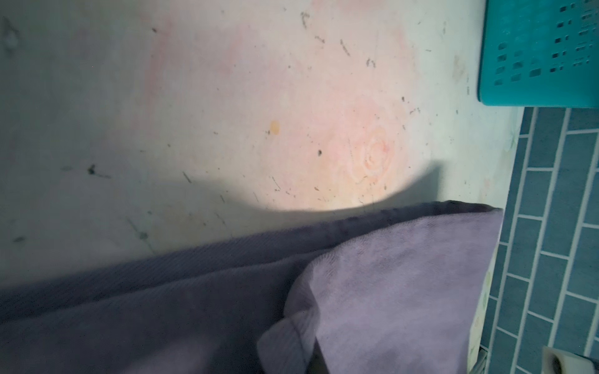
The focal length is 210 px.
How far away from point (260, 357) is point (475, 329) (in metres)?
0.576

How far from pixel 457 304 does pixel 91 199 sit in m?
0.277

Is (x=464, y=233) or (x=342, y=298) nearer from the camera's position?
(x=342, y=298)

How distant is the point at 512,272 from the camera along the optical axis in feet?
1.559

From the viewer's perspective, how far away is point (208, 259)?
0.086 metres

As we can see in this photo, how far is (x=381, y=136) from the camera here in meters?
0.151

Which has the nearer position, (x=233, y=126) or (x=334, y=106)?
(x=233, y=126)

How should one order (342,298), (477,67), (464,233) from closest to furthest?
(342,298), (464,233), (477,67)

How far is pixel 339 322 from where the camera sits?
12.4 cm

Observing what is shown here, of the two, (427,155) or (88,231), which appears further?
(427,155)

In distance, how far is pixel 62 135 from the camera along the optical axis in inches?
2.48

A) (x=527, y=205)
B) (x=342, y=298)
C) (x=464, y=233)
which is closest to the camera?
(x=342, y=298)

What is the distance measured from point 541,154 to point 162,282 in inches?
25.69

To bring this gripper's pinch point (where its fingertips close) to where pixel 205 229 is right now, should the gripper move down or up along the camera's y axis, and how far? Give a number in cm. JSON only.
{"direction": "up", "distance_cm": 3.6}

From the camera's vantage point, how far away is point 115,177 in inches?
2.81

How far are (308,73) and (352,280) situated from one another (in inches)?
4.35

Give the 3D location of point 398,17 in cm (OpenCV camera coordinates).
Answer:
(7.1, -11.3, 14.2)

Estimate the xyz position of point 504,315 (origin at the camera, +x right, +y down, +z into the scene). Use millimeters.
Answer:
(500, 267, 495)

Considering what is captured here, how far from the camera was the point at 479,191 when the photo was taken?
306mm

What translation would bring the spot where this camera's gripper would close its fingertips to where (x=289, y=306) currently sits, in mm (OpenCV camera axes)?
(-3, -2, 1)

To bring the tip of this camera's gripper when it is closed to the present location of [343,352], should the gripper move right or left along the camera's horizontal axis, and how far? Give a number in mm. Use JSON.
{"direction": "right", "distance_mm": 30}

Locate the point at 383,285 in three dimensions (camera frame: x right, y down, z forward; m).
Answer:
(0.059, 0.057, 0.139)

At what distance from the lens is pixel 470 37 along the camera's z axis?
0.212m

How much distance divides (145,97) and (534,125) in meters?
0.650

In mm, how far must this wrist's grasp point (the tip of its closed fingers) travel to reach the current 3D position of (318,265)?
24

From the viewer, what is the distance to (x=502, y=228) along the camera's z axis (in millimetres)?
481
